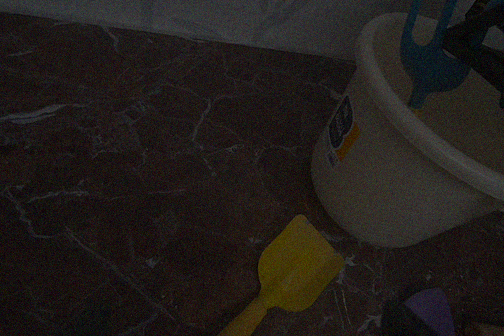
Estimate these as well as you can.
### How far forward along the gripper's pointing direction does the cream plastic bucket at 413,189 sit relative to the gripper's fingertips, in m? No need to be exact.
0.15 m.

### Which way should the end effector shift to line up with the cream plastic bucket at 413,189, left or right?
Right.

